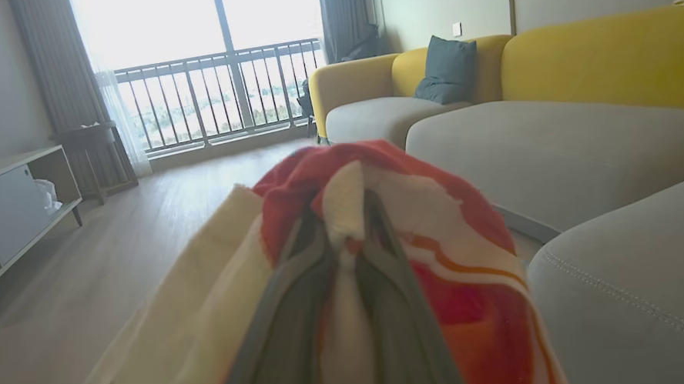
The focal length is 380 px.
depth of the surface at 220,16
Use feet. Answer in JSON. -> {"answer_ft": 10.6}
depth of the surface at 583,100
Use feet. Answer in JSON. -> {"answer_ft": 4.6}
depth of the surface at 41,218
Use feet. Answer in JSON. -> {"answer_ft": 5.8}
depth of the surface at 450,151
Use feet. Answer in JSON. -> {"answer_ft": 4.6}
